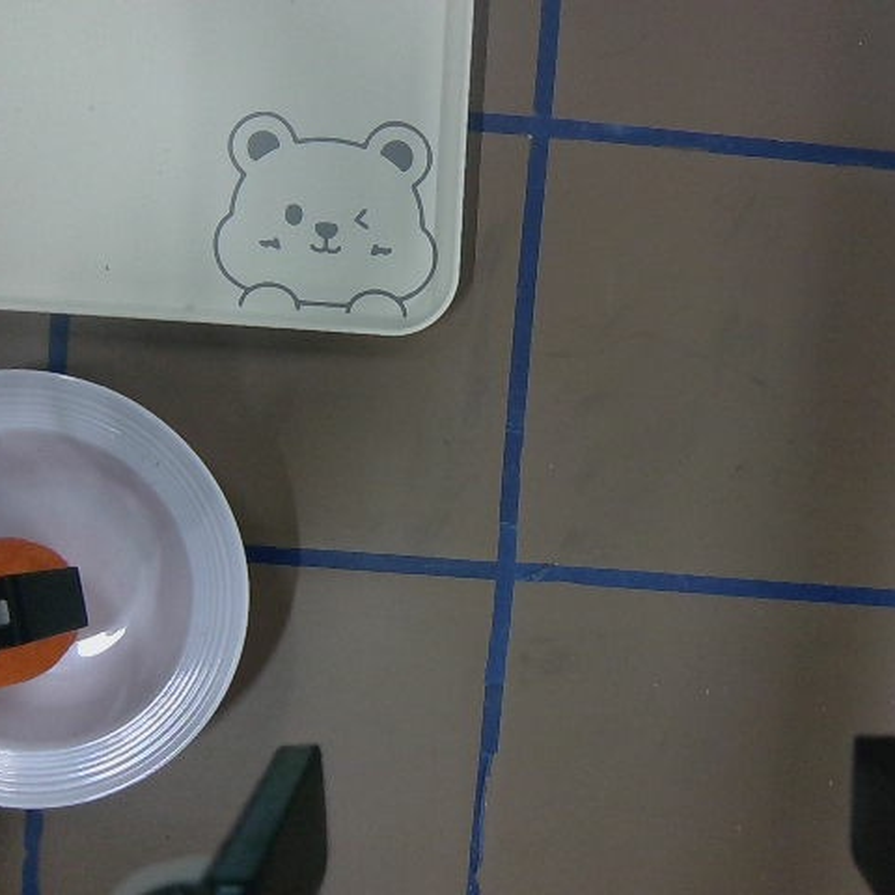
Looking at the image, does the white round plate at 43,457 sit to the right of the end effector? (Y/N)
N
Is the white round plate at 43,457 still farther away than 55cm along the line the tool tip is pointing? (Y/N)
N
